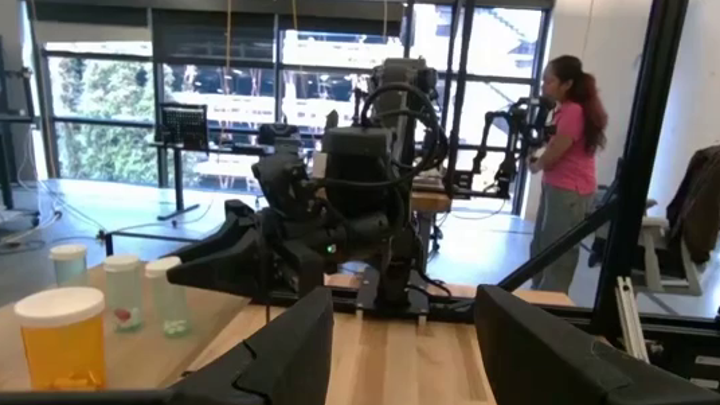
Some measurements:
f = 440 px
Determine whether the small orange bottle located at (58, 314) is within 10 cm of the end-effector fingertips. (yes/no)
No
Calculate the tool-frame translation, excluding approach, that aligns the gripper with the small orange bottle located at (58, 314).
Left: 18.5 cm; down: 7.4 cm
